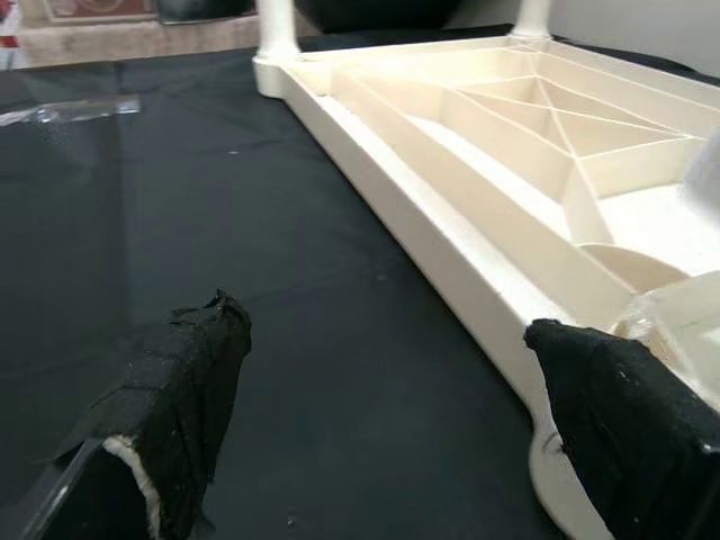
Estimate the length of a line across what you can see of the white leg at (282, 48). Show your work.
True span ≈ 4.4 cm
Endpoints: (258, 47), (298, 49)
Apparent span = sqrt((298 - 258)^2 + (49 - 47)^2) = 40 px
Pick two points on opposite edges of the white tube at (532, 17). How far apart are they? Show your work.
True span ≈ 3.6 cm
Endpoints: (518, 17), (548, 19)
Apparent span = sqrt((548 - 518)^2 + (19 - 17)^2) = 30 px
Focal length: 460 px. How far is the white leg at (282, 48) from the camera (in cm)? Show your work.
Distance = focal length * true span / apparent span = 460 * 4.4 / 40 = 50.6 cm
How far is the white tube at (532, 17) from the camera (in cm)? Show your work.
Distance = focal length * true span / apparent span = 460 * 3.6 / 30 = 55.2 cm
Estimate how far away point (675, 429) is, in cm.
6.1
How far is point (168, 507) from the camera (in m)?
0.065
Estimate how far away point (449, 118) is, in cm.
42.2
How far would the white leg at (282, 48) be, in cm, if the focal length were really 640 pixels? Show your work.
Distance = focal length * true span / apparent span = 640 * 4.4 / 40 = 70.4 cm
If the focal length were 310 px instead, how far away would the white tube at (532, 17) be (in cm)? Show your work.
Distance = focal length * true span / apparent span = 310 * 3.6 / 30 = 37.2 cm
